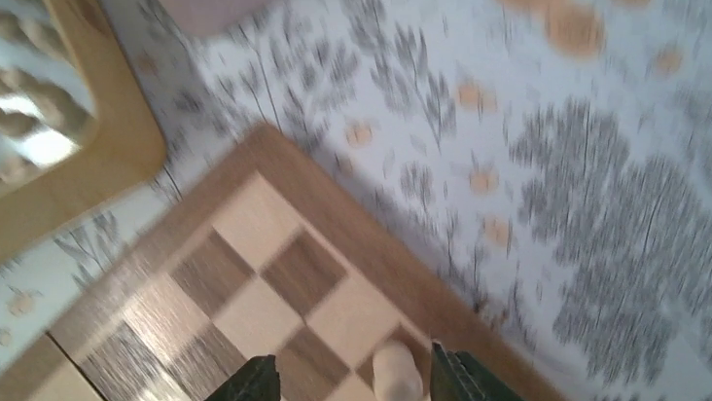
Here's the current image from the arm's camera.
- TCP lateral offset to the board @ (268,273) (cm; use signs: + is right): -4.4
- the board @ (268,273) along-axis distance ahead of gripper (cm): 9.1
